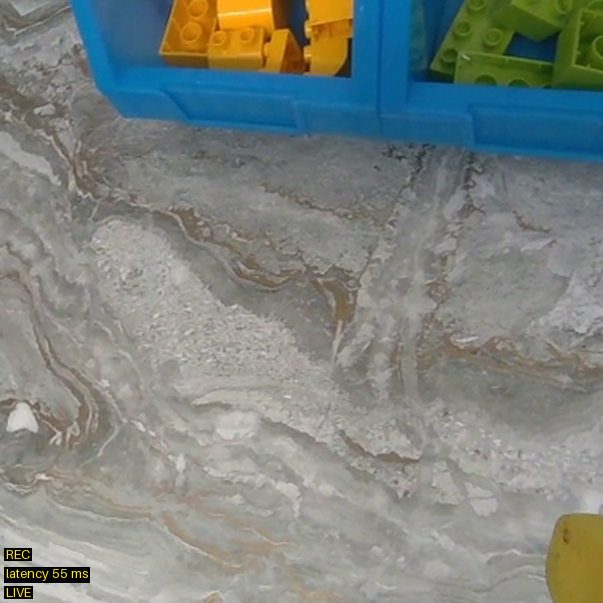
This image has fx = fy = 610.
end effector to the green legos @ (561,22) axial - 26 centimeters
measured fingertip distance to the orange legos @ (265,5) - 31 centimeters
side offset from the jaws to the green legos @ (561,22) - 15 centimeters to the right
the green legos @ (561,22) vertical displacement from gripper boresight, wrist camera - 8 centimeters up
